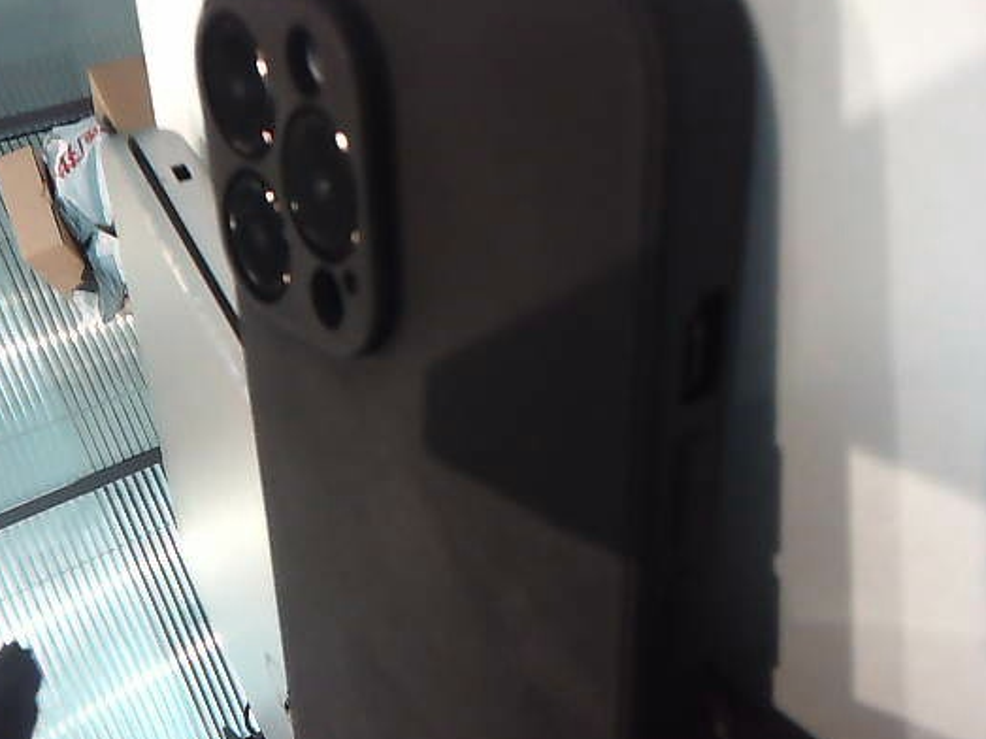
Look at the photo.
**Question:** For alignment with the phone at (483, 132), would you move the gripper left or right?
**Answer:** Right

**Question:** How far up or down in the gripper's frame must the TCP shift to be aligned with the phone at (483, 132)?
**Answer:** Up 2.3 inches

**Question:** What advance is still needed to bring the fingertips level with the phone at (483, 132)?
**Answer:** Around 0.4 inches

